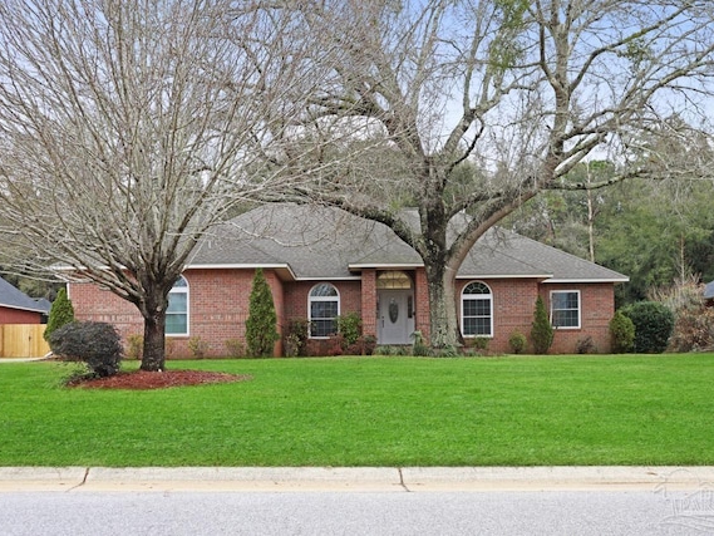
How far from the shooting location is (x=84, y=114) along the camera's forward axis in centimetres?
1185

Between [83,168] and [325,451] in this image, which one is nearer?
[325,451]

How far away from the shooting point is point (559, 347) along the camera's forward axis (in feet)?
96.0

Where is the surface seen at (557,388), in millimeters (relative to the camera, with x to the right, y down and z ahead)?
(3181, 1908, 12864)

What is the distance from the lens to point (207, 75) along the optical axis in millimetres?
12739

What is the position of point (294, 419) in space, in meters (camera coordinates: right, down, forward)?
(-0.76, 1.84, 9.89)

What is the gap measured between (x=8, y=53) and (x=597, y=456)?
9423mm

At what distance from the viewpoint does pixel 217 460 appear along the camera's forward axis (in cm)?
794

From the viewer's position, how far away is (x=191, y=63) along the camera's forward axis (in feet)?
40.0

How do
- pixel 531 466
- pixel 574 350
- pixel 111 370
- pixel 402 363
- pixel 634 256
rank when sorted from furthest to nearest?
pixel 634 256
pixel 574 350
pixel 402 363
pixel 111 370
pixel 531 466

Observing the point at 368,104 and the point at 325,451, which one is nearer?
the point at 325,451

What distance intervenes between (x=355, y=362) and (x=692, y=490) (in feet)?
43.2

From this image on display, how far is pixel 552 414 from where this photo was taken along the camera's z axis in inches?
400

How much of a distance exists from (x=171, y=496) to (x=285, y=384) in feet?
21.6

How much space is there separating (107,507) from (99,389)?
6537 millimetres

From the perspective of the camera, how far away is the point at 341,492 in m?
7.21

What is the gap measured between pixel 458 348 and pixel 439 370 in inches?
308

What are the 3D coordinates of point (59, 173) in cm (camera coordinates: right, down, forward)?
(-424, -134, 1164)

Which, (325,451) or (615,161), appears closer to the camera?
(325,451)

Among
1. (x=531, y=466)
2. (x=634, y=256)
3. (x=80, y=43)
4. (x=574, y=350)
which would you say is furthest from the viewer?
(x=634, y=256)

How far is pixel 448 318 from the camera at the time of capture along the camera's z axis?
23900 mm

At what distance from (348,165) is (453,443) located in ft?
23.2

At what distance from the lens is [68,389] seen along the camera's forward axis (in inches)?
515
